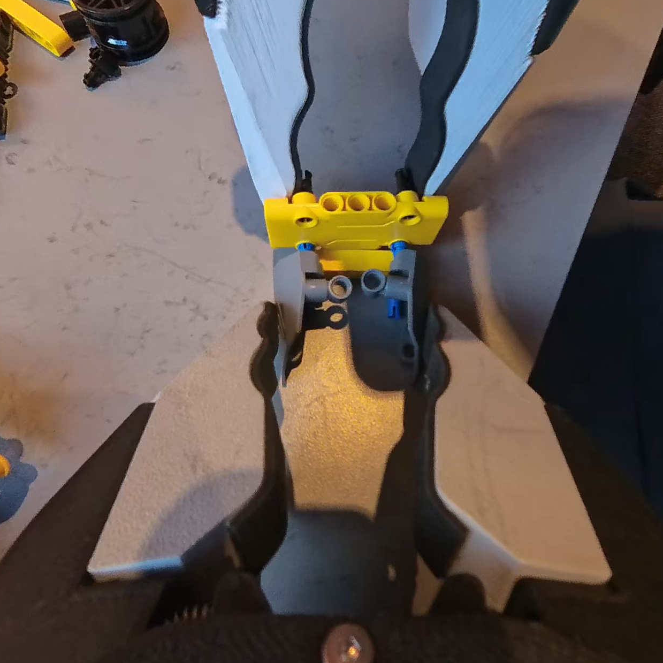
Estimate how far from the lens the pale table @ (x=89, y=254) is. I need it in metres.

0.163 m

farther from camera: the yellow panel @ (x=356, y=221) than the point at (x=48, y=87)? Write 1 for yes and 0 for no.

0

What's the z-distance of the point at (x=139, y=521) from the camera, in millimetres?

69 mm

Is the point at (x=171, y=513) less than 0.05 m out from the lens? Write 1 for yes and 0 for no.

0

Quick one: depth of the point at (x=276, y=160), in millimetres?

124 mm

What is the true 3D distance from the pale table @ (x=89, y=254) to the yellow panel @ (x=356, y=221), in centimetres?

9.9 cm

